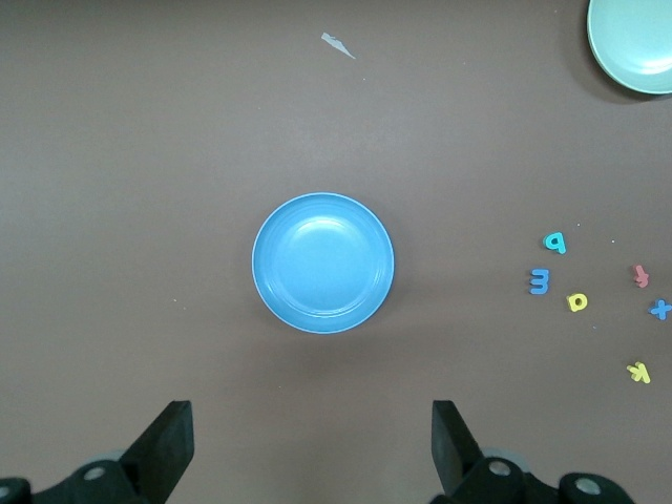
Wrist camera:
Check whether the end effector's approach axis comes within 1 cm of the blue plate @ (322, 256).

no

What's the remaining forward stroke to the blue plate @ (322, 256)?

Estimated 41.4 cm.

